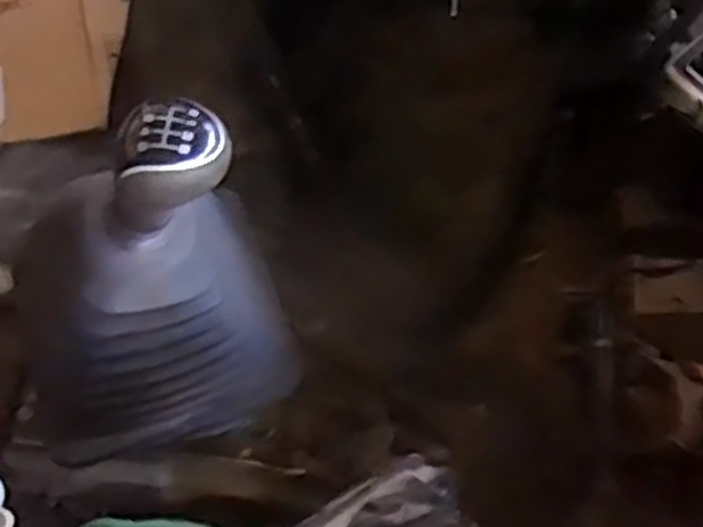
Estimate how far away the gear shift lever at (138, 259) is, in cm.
47.6
